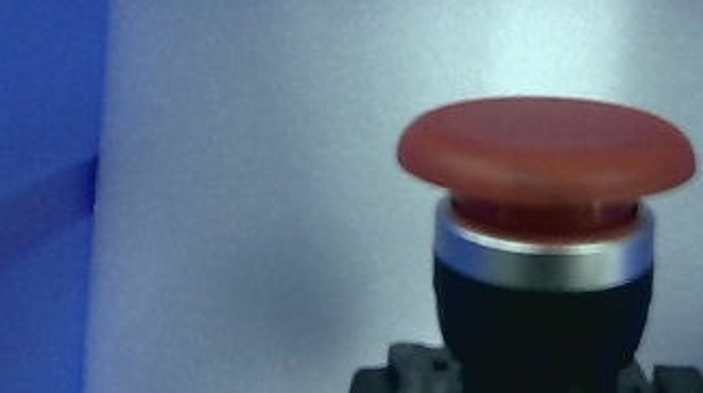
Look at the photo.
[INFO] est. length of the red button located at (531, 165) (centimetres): 4.1
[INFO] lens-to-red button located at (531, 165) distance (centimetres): 13.2
